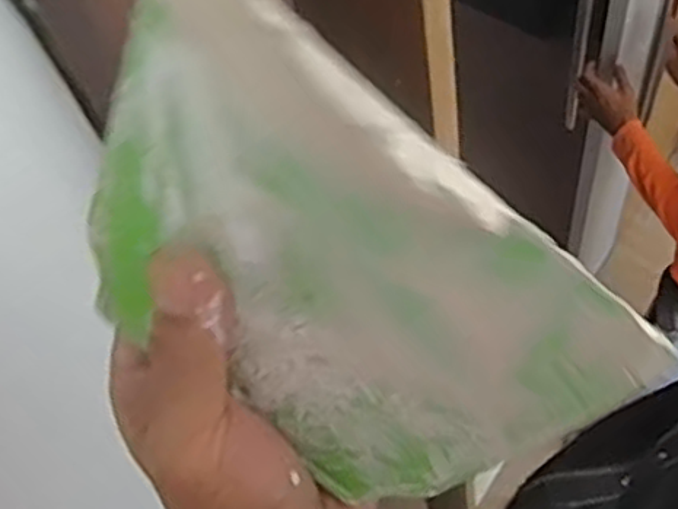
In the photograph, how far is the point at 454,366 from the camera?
0.261 meters

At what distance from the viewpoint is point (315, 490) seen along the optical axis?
1.012 feet

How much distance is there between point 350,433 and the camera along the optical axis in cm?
29.4

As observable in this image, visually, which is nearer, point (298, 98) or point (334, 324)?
point (298, 98)

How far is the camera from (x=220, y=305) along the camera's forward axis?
0.281 meters

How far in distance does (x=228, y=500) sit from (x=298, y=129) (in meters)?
0.121

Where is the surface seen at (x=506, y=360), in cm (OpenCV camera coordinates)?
(4.8, 3.1, 25.2)

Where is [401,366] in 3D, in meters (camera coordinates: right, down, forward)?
(0.019, 0.034, 0.269)

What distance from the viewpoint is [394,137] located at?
0.228m

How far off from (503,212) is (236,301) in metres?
0.096

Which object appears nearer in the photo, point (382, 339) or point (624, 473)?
point (382, 339)

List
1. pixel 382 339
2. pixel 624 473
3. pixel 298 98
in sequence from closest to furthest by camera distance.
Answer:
pixel 298 98 → pixel 382 339 → pixel 624 473

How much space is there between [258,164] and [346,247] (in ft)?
0.110

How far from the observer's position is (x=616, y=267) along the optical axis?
8.581ft

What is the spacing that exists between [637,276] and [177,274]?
2.502 metres

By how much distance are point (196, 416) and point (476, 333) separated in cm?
9.1

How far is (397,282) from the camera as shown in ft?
0.832

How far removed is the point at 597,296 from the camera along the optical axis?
0.757 feet

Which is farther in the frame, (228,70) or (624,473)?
(624,473)

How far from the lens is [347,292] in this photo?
264mm

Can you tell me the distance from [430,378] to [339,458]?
0.054 m

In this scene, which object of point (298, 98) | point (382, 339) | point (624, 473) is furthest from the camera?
point (624, 473)

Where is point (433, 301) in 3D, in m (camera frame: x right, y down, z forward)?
(0.027, 0.013, 0.251)
